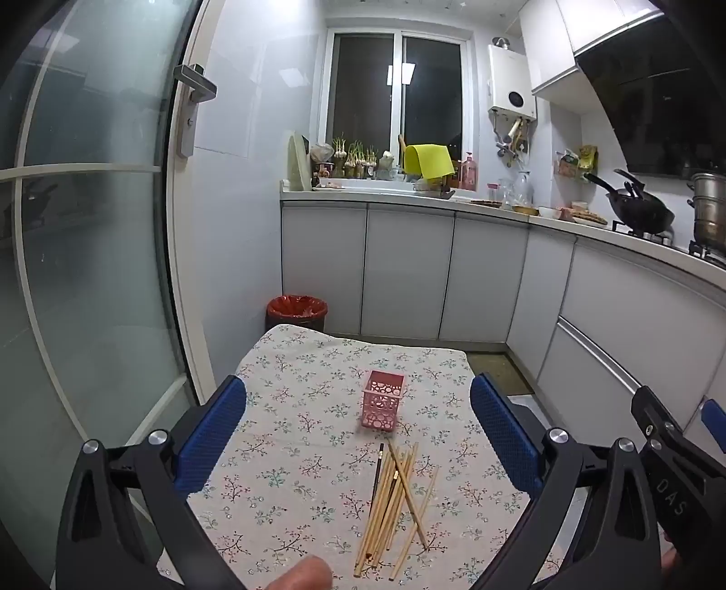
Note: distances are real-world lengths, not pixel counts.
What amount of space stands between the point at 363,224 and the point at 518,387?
104.3cm

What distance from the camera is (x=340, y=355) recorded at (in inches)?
30.38

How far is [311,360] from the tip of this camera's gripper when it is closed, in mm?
633

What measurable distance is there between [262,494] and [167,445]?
40.5 centimetres

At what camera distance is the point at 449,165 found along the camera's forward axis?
1.35 meters

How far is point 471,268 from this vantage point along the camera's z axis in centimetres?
123.6

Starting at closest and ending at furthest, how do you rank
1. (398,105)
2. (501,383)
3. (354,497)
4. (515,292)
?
1. (354,497)
2. (501,383)
3. (515,292)
4. (398,105)

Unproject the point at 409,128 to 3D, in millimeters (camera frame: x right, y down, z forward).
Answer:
(349, -1173, 1628)

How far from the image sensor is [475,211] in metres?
1.14

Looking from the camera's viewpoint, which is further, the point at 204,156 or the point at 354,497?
the point at 204,156

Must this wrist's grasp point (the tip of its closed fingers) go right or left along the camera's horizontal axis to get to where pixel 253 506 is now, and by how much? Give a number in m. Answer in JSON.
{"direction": "left", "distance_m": 0.162}

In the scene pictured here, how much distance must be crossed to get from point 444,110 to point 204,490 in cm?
221.9

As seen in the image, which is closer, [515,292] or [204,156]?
[204,156]

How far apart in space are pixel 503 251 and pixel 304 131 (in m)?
1.29

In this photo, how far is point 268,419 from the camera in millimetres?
517

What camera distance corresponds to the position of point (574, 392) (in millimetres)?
730

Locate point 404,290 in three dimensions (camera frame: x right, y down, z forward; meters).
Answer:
(0.211, -0.047, 1.295)

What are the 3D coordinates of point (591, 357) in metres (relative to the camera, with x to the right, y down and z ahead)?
(0.770, 0.189, 0.675)

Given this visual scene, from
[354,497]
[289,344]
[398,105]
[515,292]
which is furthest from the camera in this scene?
[398,105]

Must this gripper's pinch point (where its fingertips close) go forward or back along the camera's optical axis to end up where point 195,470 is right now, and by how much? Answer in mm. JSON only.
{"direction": "back", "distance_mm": 65}

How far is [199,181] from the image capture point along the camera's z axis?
56.9cm

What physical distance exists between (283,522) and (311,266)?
3.603ft

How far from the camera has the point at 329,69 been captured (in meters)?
1.47

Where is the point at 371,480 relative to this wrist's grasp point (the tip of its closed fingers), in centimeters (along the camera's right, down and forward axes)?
(2.2, 26.8, 26.9)

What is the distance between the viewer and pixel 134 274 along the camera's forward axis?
0.30 meters

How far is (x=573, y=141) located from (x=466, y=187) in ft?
2.73

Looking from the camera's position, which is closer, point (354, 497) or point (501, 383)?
point (354, 497)
